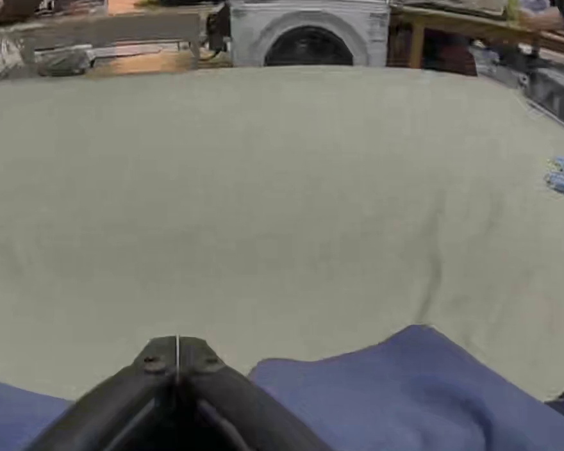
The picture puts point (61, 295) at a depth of 10.2 inches.
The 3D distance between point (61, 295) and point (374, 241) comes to 11.3 inches.
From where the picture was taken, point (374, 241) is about 13.9 inches away.
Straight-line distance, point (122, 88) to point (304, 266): 27.8 inches.
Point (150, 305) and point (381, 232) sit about 9.0 inches from each other.
